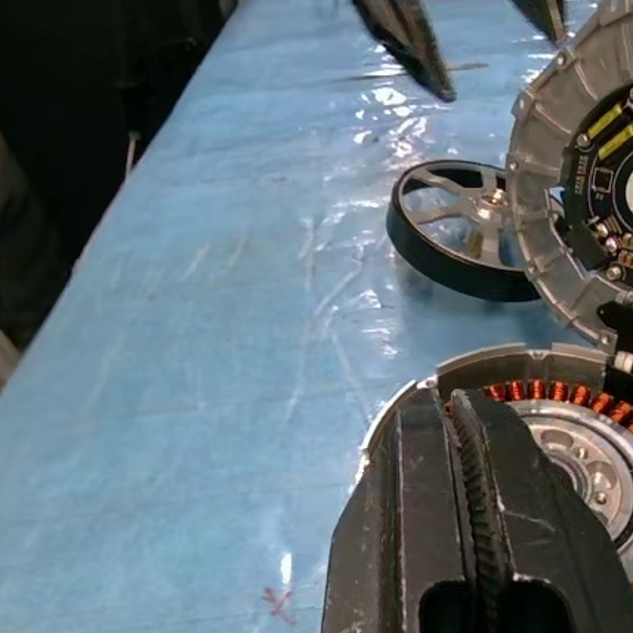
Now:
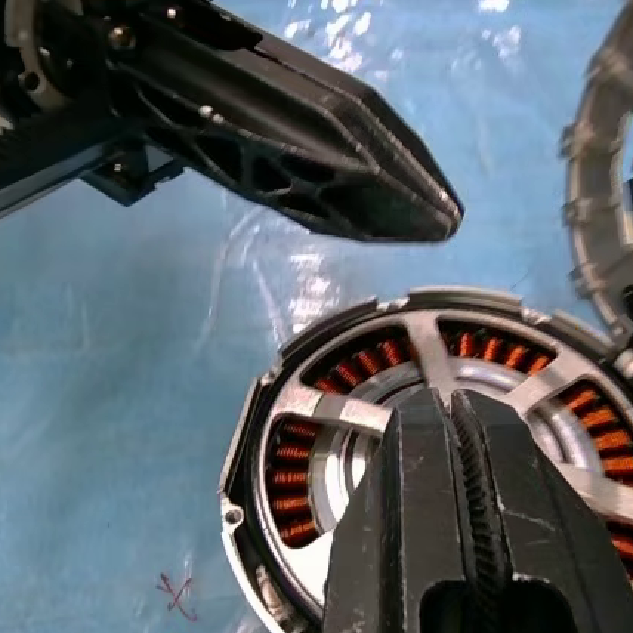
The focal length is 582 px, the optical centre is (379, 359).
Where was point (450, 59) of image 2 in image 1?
[499, 149]
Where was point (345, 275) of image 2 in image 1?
[410, 343]
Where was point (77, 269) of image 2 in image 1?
[193, 346]
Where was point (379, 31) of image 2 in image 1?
[433, 134]
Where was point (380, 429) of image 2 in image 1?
hidden
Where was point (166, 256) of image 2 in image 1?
[263, 333]
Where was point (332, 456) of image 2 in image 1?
hidden
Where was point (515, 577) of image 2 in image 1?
on the gripper
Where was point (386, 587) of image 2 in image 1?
on the gripper
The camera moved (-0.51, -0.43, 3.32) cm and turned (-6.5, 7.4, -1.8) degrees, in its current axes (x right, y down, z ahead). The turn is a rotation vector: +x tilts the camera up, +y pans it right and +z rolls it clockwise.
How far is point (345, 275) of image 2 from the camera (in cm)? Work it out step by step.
Match in image 1: (410, 343)
Lens distortion: small
Without the rotation = (410, 343) rotated by (6.5, -7.4, 1.8) degrees = (336, 276)
Shift in x = 336 - 345 = -9 px, too small to triangulate
Depth ≈ 19.8 cm
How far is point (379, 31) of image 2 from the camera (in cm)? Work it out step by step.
Match in image 1: (433, 134)
Lens distortion: too large to triangulate
Depth ≈ 33.8 cm
